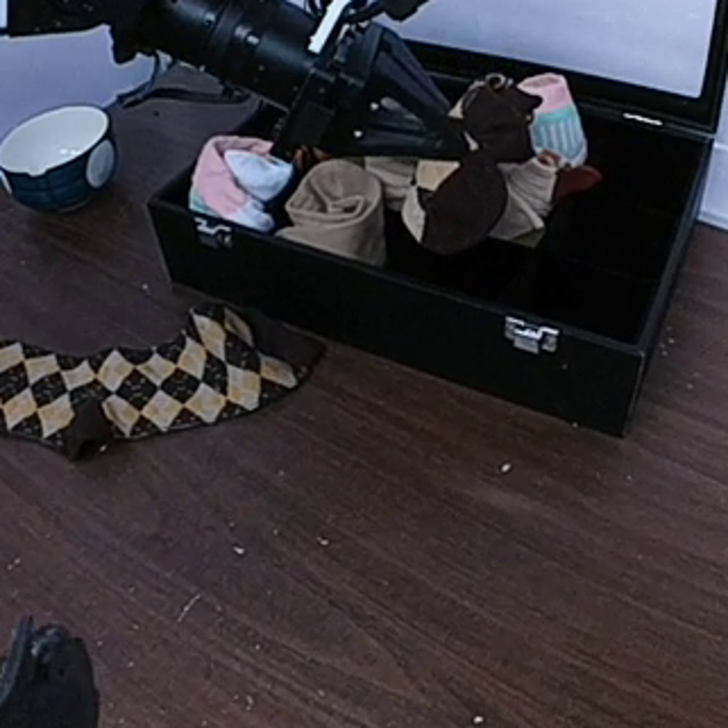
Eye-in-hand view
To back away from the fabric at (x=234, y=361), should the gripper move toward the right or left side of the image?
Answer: Right.
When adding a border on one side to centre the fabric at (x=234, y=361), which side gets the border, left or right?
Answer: Left.
